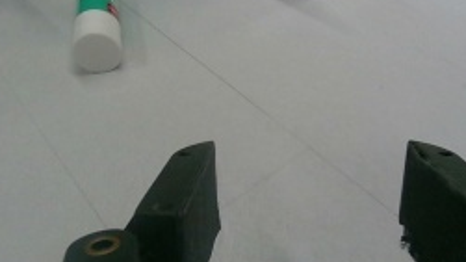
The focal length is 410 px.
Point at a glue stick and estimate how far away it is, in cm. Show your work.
Position in the image: (95, 28)
Opposite edges: (77, 16), (117, 16)
Span in pixels = 117 - 77 = 40 px
Actual span ≈ 2.2 cm
Distance = focal length * actual span / span in pixels = 410 * 2.2 / 40 = 22.6 cm
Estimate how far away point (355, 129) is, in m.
0.201
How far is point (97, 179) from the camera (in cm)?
18.0
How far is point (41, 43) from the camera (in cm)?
25.1
